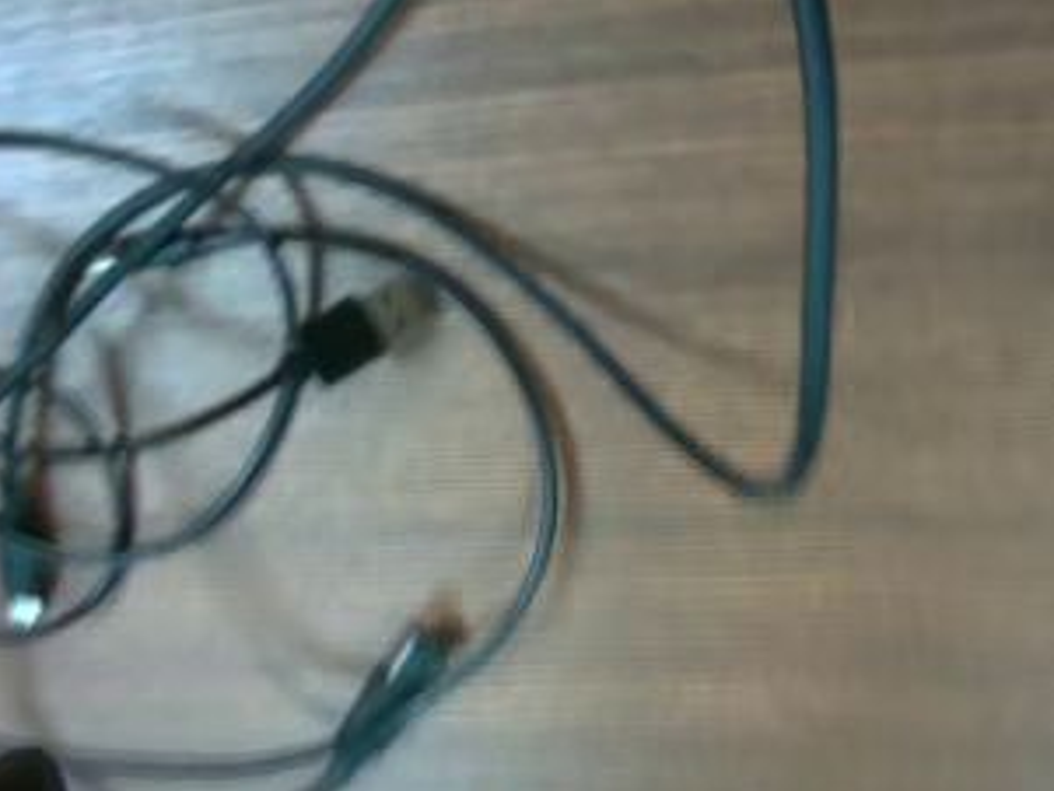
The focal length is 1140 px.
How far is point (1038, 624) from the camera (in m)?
0.251
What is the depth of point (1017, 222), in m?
0.228
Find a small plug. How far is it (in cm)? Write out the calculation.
Position in the image: (376, 323)
Opposite edges: (310, 356), (434, 291)
Apparent span = √((434 − 310)² + (356 − 291)²) = 140 px
Physical span ≈ 3.2 cm
Depth = focal length × physical span ÷ apparent span = 1140 × 3.2 ÷ 140 = 26.1 cm
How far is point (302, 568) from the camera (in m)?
0.279
